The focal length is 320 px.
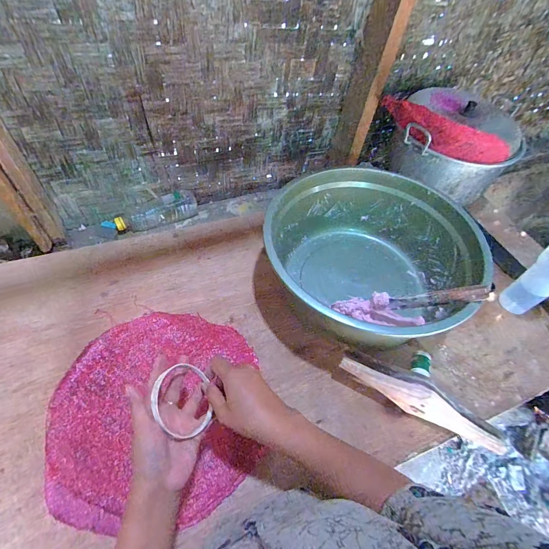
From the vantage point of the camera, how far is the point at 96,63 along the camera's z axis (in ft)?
2.09

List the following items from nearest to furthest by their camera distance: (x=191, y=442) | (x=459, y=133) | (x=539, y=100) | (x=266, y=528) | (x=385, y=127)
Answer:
1. (x=266, y=528)
2. (x=191, y=442)
3. (x=459, y=133)
4. (x=385, y=127)
5. (x=539, y=100)

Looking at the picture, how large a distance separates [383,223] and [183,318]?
0.52 meters

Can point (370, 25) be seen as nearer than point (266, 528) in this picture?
No

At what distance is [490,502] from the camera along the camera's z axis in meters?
0.36

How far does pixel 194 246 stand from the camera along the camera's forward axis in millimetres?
765

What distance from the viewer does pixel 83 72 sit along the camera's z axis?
2.101 ft

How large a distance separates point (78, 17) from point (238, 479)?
0.84 meters

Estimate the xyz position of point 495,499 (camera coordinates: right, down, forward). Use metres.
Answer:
(0.253, 0.259, 0.365)

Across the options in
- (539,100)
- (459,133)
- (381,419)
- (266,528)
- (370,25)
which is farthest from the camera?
(539,100)

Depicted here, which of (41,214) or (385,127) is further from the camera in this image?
(385,127)

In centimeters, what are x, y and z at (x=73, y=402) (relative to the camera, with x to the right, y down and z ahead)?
(-33.6, 21.3, 53.2)

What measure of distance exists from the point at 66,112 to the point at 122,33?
20.5 cm

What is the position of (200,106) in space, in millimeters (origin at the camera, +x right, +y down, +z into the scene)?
(-181, -412, 779)

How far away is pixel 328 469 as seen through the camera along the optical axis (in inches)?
15.15

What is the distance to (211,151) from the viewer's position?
88.3cm

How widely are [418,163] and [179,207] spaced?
652 mm

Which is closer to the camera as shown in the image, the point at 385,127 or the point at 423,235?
the point at 423,235

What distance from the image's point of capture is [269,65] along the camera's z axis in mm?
759

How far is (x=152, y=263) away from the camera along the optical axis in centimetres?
72.6

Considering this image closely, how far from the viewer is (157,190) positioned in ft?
2.95

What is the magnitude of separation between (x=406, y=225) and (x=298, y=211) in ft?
0.86

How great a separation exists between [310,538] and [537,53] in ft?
4.48
